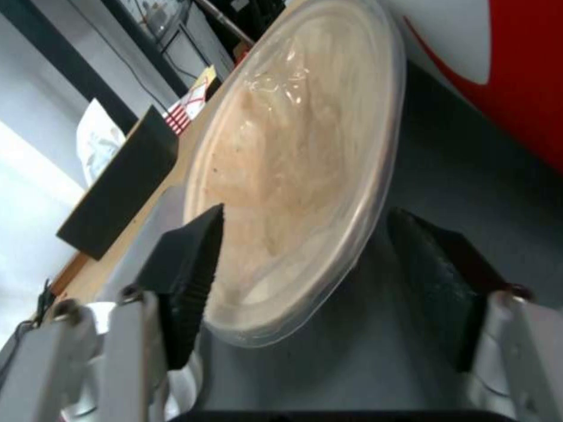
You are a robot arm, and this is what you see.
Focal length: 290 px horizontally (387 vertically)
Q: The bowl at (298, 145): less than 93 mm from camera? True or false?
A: False
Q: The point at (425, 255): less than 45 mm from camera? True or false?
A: False
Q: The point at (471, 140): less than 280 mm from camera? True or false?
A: True
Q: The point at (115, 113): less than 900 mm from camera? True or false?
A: True
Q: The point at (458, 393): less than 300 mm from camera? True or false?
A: True
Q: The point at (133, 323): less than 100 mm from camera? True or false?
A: True
